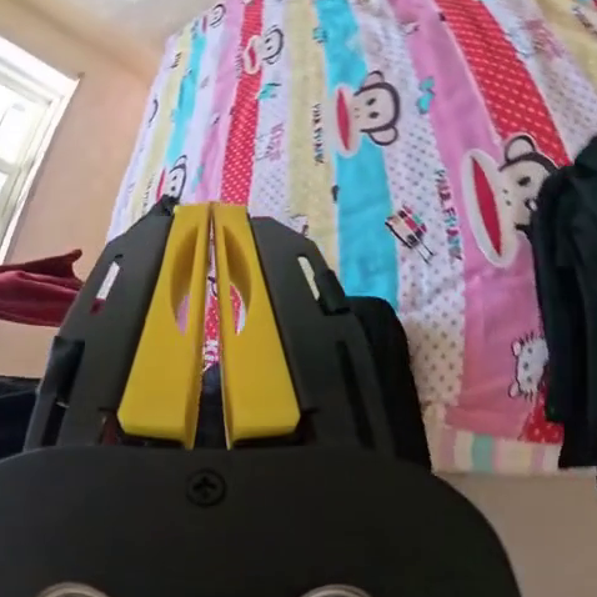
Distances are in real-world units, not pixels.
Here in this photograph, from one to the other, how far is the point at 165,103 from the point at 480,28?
1160 mm

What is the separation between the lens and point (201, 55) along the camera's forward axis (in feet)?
3.710

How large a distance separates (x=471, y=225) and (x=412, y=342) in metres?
0.201

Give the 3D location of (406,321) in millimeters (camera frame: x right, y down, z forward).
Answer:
(172, 40, 561)

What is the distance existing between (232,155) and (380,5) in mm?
581

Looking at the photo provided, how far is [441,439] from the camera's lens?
1.616 ft

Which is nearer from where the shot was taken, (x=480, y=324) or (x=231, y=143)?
(x=480, y=324)

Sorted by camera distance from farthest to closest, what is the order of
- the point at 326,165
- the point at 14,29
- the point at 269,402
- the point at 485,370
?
1. the point at 14,29
2. the point at 326,165
3. the point at 485,370
4. the point at 269,402

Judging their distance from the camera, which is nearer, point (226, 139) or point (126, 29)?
point (226, 139)

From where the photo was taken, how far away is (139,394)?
64 mm

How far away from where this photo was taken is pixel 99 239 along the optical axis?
1472 mm

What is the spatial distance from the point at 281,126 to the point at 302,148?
0.110 m

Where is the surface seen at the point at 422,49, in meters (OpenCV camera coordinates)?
(0.304, -0.504, 0.618)

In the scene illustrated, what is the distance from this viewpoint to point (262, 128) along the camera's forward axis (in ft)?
2.733

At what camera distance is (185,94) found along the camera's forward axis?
111.4 centimetres

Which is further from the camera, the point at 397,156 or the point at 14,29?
the point at 14,29

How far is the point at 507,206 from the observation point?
0.499 metres

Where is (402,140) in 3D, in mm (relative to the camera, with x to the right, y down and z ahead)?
(213, -286, 620)

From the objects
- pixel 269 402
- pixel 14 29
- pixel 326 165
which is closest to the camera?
pixel 269 402

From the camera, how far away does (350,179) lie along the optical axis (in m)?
0.666

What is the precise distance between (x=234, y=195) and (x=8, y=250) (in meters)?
1.104

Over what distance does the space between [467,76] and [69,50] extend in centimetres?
189.9

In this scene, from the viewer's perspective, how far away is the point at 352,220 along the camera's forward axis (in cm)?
64.8
